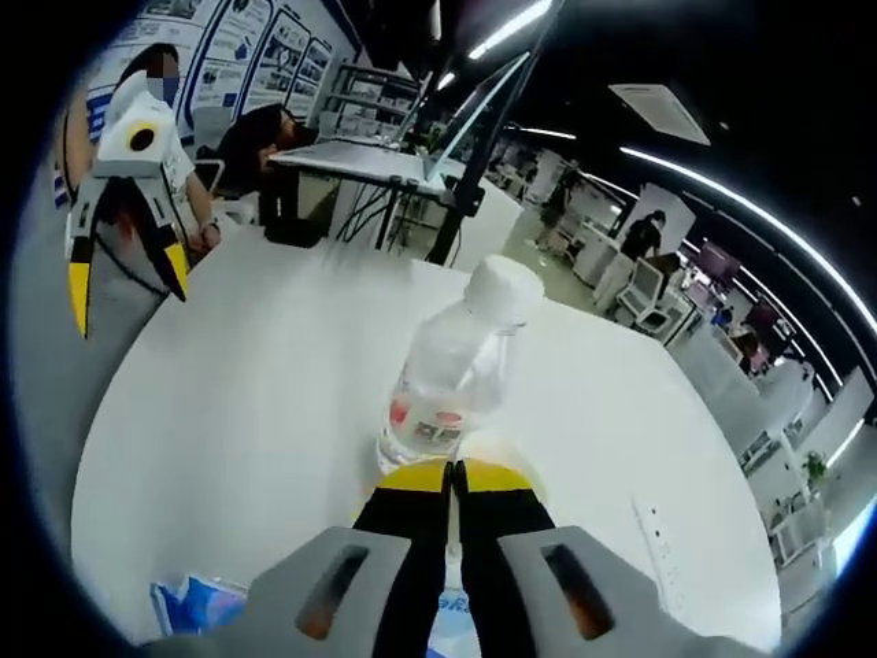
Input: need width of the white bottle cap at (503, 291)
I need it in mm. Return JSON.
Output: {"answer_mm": 29}
